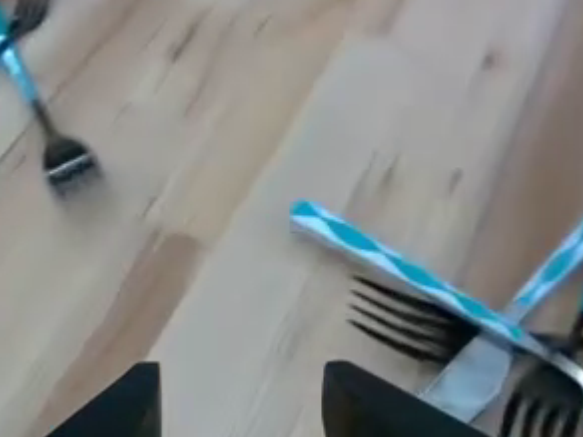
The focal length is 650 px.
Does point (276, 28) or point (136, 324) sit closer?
point (136, 324)

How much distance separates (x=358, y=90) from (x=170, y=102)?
3.75 inches

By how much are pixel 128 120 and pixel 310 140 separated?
0.312 ft

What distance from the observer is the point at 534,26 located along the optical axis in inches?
14.02

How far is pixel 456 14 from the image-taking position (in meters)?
0.365

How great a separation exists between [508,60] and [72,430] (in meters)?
0.316

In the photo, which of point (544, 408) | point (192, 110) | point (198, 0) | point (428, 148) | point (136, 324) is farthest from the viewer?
point (198, 0)

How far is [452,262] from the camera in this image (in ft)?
0.910

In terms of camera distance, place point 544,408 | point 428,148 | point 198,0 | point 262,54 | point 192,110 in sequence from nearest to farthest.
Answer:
point 544,408
point 428,148
point 192,110
point 262,54
point 198,0

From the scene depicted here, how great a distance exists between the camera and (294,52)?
0.357 meters

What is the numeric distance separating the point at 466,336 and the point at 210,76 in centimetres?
18.8

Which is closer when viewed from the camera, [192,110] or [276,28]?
[192,110]

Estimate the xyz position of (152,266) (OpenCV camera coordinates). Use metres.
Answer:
(-0.062, 0.021, 0.282)

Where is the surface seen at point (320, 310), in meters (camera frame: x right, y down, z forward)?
(0.011, 0.038, 0.267)

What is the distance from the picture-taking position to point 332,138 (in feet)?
1.049

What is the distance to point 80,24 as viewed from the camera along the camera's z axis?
0.383m

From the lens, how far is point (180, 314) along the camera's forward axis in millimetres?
267

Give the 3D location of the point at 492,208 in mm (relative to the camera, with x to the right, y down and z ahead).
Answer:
(83, -3, 292)

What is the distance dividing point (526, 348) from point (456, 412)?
0.034 m

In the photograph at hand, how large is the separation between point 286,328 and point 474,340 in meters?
0.070

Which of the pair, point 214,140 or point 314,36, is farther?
point 314,36

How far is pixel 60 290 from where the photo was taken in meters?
0.276

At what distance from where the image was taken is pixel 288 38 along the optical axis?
0.363 meters
